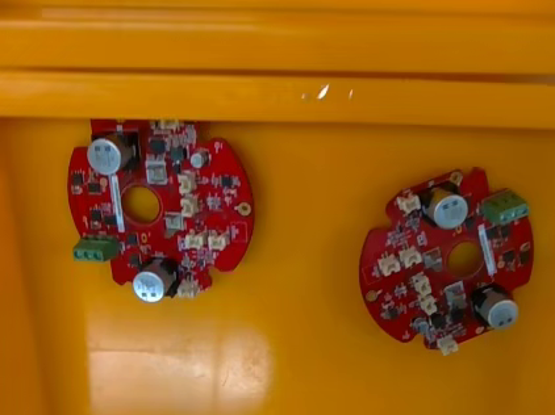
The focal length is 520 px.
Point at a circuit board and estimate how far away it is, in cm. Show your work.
Location: (407, 280)
Opposite edges: (385, 331), (498, 191)
Apparent size = √((498 - 385)² + (331 - 191)²) = 180 px
Real size ≈ 8.8 cm
Depth = focal length · real size / apparent size = 520 · 8.8 / 180 = 25.4 cm
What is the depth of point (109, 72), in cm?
17.0
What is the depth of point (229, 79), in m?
0.170
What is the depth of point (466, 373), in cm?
28.6
